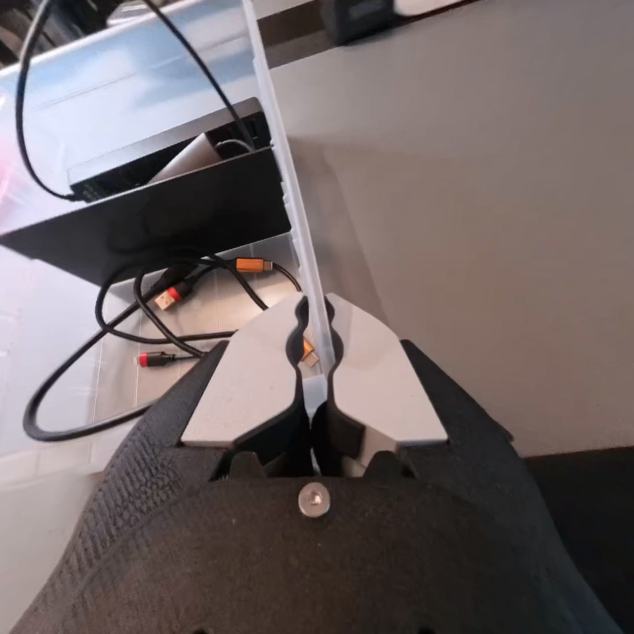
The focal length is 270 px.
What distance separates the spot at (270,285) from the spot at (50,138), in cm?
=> 28.4
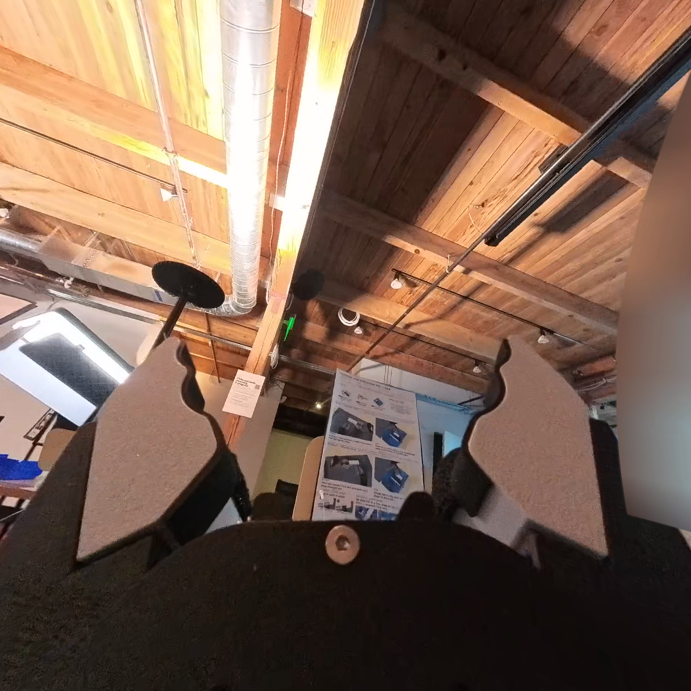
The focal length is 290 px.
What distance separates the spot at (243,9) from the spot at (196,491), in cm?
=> 185.2
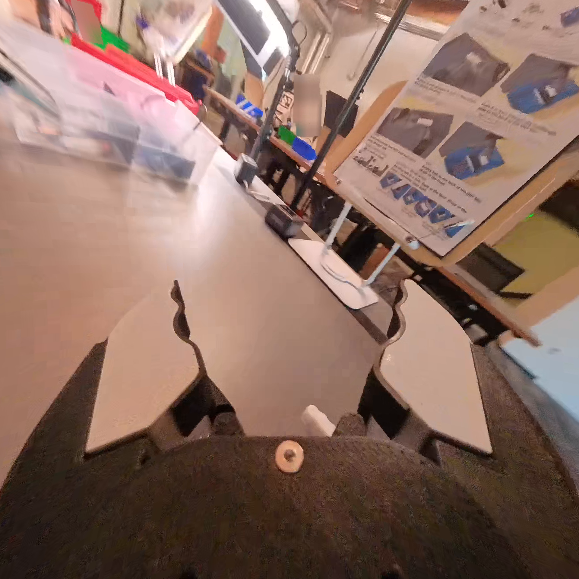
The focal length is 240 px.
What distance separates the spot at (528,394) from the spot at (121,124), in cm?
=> 431.6
